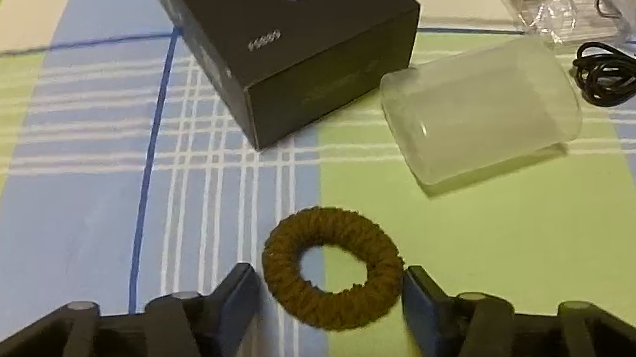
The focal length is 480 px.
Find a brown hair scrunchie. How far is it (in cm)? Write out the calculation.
Location: (350, 307)
Edge pixels: (324, 328), (339, 209)
Span in the image = √((339 - 324)² + (328 - 209)²) = 120 px
Real span ≈ 4.3 cm
Distance from the camera = focal length · real span / span in the image = 480 · 4.3 / 120 = 17.2 cm
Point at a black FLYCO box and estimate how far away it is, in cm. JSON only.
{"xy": [293, 24], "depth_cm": 17.3}
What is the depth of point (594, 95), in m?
0.21
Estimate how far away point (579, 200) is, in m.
0.19
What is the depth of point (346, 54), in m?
0.18
